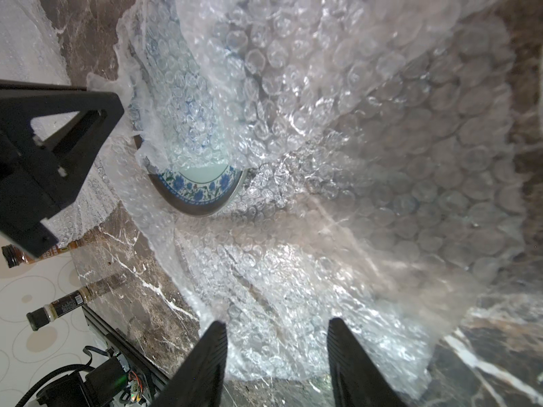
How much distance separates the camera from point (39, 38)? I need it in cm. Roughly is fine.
34
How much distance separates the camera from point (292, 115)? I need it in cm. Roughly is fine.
13
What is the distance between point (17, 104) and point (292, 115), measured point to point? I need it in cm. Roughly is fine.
14
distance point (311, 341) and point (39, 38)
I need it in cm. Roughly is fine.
52
